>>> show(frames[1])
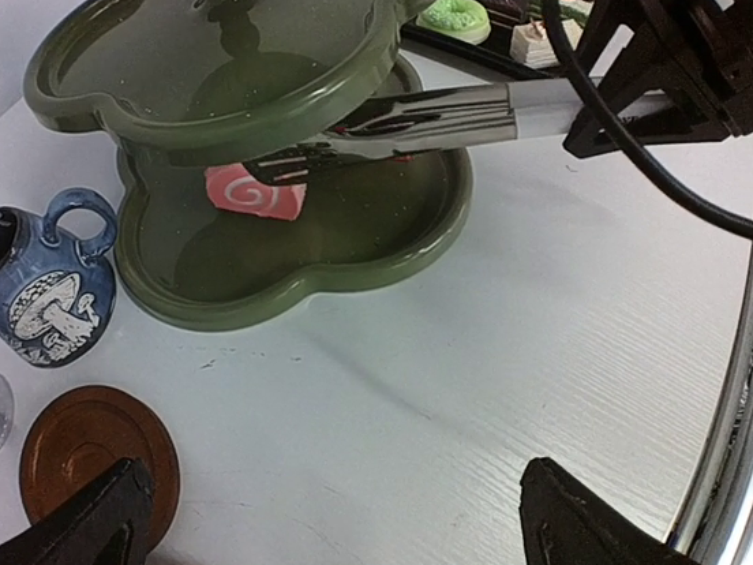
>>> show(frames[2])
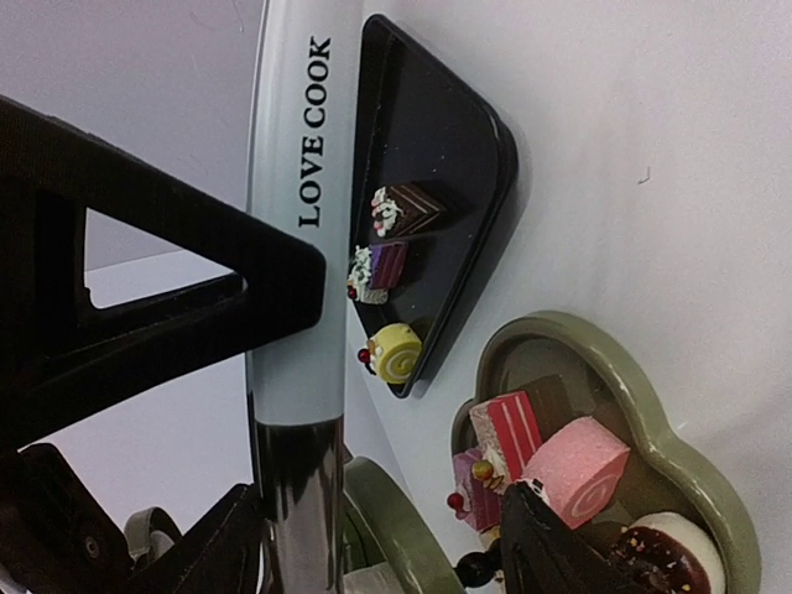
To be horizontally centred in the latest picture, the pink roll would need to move left.
